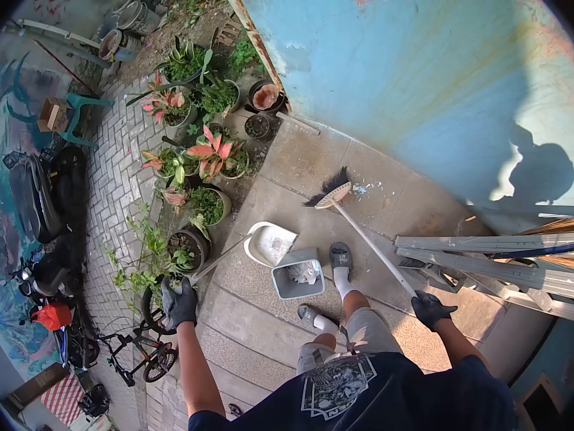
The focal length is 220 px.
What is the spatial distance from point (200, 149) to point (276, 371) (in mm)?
1676

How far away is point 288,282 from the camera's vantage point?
116.6 centimetres

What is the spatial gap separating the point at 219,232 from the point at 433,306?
131.3 centimetres

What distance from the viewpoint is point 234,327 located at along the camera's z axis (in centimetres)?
141.6

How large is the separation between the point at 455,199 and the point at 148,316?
6.833ft

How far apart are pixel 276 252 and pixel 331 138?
72.8 cm

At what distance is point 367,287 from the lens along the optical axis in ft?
4.050

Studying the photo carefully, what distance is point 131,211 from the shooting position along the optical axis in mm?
1574

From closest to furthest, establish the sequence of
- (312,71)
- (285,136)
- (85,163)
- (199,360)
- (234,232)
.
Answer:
1. (199,360)
2. (312,71)
3. (285,136)
4. (234,232)
5. (85,163)

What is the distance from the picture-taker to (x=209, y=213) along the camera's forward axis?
1245 mm

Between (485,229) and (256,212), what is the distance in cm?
162.4

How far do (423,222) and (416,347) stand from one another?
972 mm

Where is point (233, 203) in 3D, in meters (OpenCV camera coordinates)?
(-0.352, -0.081, 1.438)

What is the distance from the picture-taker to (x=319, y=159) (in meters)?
1.193

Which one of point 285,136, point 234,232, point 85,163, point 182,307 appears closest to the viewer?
point 182,307

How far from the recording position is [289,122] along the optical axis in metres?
1.204

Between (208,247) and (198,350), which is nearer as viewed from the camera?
(198,350)

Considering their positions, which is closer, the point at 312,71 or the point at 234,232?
the point at 312,71

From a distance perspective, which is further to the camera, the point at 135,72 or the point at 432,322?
the point at 135,72

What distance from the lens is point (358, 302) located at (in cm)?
80.8

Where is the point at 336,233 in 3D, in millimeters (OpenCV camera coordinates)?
(277, 99, 1221)

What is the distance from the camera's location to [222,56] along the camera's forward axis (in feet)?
4.226

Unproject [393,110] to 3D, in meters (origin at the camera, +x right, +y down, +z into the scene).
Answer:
(0.363, -0.358, 0.630)
